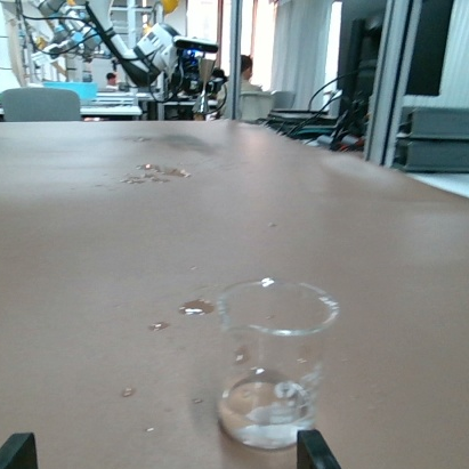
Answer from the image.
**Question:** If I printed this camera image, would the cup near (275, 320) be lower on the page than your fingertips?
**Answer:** No.

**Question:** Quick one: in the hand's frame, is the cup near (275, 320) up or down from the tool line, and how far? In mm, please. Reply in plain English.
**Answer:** On the wrist cam picture, the cup near (275, 320) is away from where the fingers aim, vertically, by 34 millimetres up.

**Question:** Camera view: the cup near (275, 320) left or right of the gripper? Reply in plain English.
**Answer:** Relative to the gripper, the cup near (275, 320) is on the right.

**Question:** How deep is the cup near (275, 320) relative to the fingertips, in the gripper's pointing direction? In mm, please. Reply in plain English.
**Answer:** The forward distance from the fingertips along the approach axis to the cup near (275, 320) is 45 millimetres.

